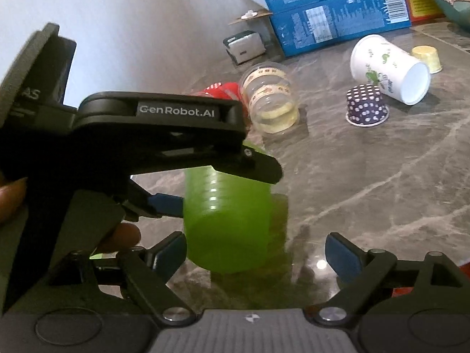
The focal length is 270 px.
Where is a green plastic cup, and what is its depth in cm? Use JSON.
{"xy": [226, 209], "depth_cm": 14.9}
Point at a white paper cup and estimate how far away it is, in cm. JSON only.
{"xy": [381, 64], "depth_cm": 24.4}
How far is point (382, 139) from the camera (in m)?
0.231
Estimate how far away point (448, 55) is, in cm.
30.1
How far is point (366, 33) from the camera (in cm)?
47.3
